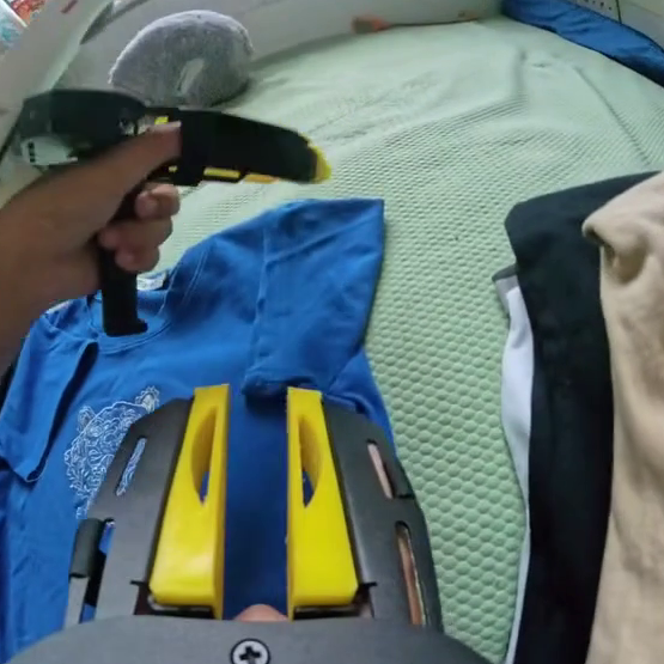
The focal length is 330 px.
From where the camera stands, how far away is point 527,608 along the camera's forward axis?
115 millimetres

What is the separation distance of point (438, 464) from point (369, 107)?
567 mm

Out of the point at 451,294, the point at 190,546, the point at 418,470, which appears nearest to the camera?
the point at 190,546

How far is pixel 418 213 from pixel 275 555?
0.308m

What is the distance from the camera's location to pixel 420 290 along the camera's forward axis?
26.4 cm

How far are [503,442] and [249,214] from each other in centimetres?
35.4

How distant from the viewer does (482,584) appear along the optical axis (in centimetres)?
14.4

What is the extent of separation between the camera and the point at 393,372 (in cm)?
23.2

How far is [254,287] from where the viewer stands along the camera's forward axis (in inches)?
11.76

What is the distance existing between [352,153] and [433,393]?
32.5cm

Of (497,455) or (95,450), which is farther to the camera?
(95,450)

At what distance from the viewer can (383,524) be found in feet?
0.225

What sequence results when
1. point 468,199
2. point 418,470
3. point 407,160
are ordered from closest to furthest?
point 418,470 < point 468,199 < point 407,160

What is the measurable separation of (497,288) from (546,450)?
0.128 metres

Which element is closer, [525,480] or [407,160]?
[525,480]

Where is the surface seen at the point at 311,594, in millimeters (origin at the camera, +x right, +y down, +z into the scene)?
(-2, 50, 51)

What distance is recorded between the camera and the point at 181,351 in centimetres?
29.5

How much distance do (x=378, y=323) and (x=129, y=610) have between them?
0.238 metres

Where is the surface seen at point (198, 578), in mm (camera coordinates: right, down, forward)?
(-25, 47, 49)

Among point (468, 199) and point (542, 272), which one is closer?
point (542, 272)

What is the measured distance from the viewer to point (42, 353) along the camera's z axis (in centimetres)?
35.0

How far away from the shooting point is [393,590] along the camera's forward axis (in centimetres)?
5.4

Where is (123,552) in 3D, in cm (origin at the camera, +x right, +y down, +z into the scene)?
(-4.2, 4.5, 4.9)
